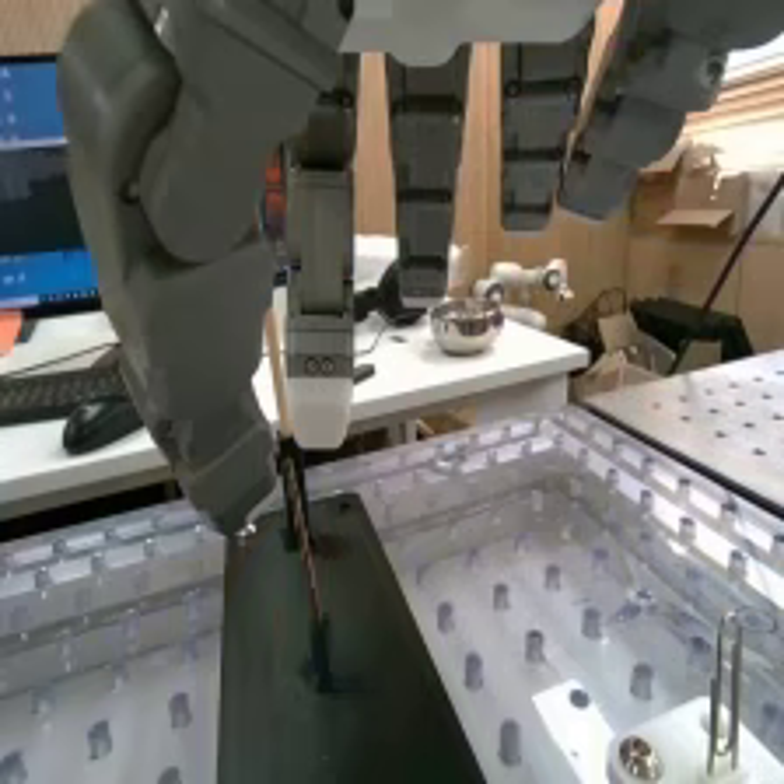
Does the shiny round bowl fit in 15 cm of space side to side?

yes

